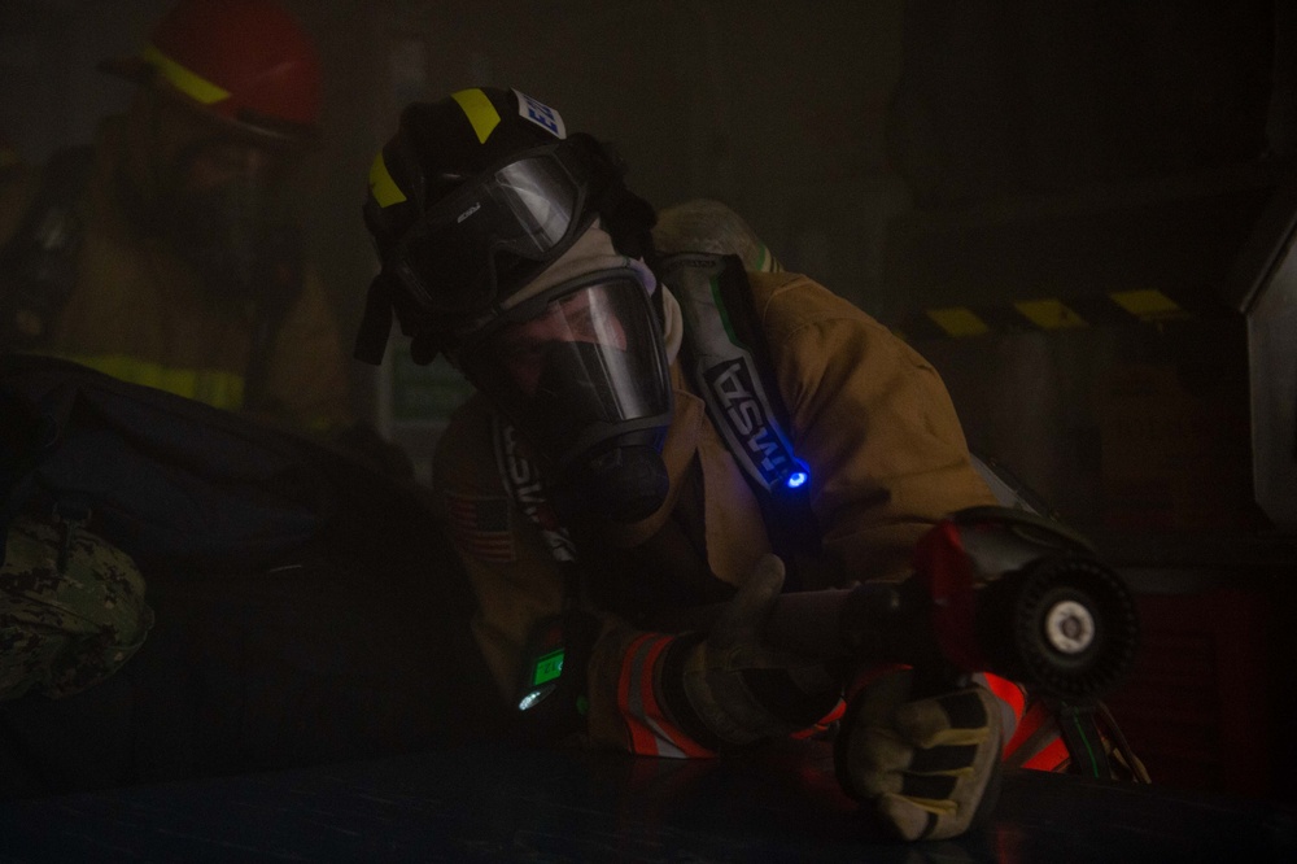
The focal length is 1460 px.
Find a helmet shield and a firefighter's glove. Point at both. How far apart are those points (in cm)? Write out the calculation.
Helmet shield: at (499, 227), depth ≈ 132.0 cm
Firefighter's glove: at (749, 672), depth ≈ 122.9 cm
Difference across the image ≈ 44.6 cm
Depth difference = 132.0 - 122.9 = 9.1 cm
Straight-line distance = √(difference across the image² + depth difference²) = √(44.6² + 9.1²) = 45.5 cm
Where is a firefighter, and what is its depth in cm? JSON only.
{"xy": [653, 466], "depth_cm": 129.6}
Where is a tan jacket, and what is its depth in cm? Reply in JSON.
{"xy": [711, 502], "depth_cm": 140.5}
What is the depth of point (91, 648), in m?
1.326
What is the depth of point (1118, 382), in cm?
178.6
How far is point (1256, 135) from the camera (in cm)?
176.0
